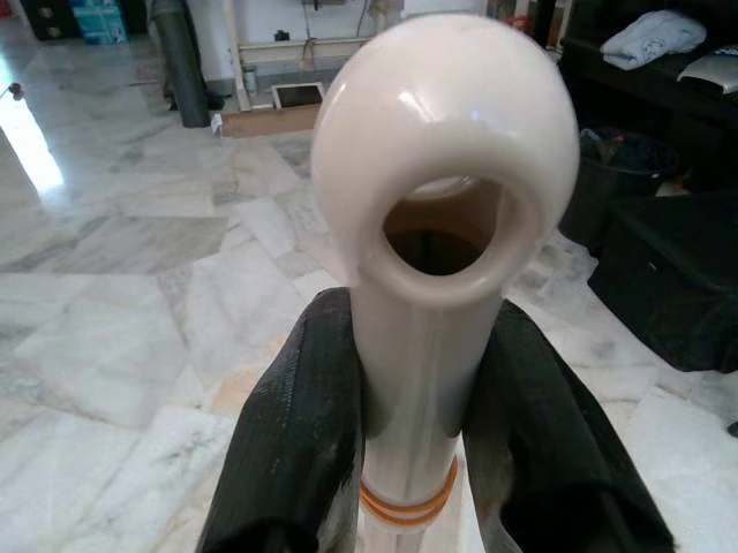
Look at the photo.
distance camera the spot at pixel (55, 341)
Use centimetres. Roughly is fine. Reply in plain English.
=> The spot at pixel (55, 341) appears at a camera distance of 107 centimetres.
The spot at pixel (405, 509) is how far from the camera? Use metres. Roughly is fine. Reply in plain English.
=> Relative to the camera, the spot at pixel (405, 509) sits at a depth of 0.10 metres.
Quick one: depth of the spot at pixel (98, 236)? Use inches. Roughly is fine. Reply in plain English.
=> Looking through the camera, the spot at pixel (98, 236) is about 55 inches away.
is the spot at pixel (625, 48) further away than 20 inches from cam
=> yep
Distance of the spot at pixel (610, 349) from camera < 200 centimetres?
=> yep
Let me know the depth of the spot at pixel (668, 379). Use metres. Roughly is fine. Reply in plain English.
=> The z-distance from the camera to the spot at pixel (668, 379) is 1.00 metres.
